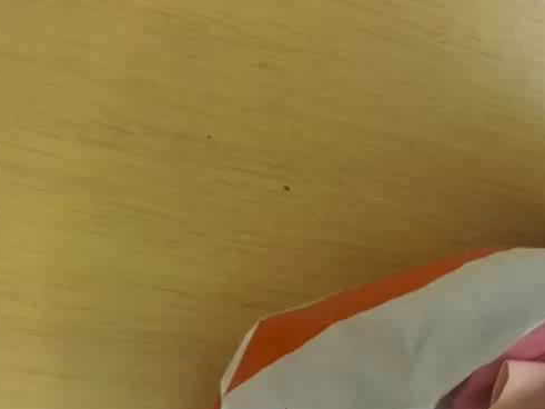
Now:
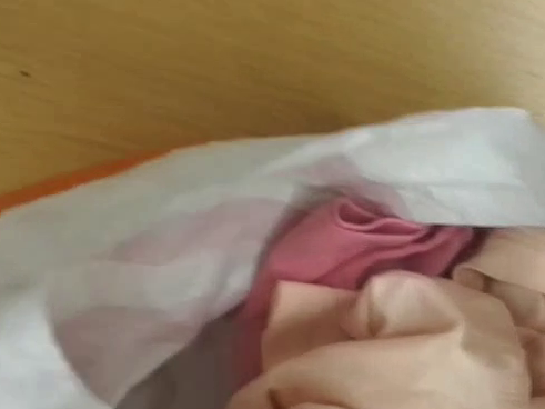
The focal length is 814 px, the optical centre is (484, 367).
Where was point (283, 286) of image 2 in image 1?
[510, 364]
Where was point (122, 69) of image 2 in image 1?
[368, 178]
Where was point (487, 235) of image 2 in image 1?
out of view
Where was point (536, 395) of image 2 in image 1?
out of view
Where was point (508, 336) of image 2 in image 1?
out of view
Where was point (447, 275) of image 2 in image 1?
out of view
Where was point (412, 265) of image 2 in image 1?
out of view
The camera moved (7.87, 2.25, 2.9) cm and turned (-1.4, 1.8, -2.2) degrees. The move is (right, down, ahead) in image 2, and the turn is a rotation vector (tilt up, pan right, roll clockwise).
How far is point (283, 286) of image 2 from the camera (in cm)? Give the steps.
Match in image 1: (510, 364)
Lens distortion: small
Corrected for the turn = (510, 364) rotated by (1.4, -1.8, 2.2) degrees = (485, 345)
Shift in x = 485 - 283 = 202 px
Pixels from centre = 485 - 484 = 1 px
Depth = (focal length · move right - pixels from centre · move ahead) / shift = (814 · 7.87 - 1 · 2.9) / 202 = (6406.18 - 2.9) / 202 = 6403.28 / 202 = 31.7 cm
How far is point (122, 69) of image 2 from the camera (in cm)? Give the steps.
Match in image 1: (368, 178)
Lens distortion: small
Corrected for the turn = (368, 178) rotated by (1.4, -1.8, 2.2) degrees = (349, 151)
Shift in x = 349 - 122 = 227 px
Pixels from centre = 349 - 484 = -135 px
Depth = (focal length · move right - pixels from centre · move ahead) / shift = (814 · 7.87 - (-135) · 2.9) / 227 = (6406.18 - (-391.5)) / 227 = 6797.68 / 227 = 29.9 cm
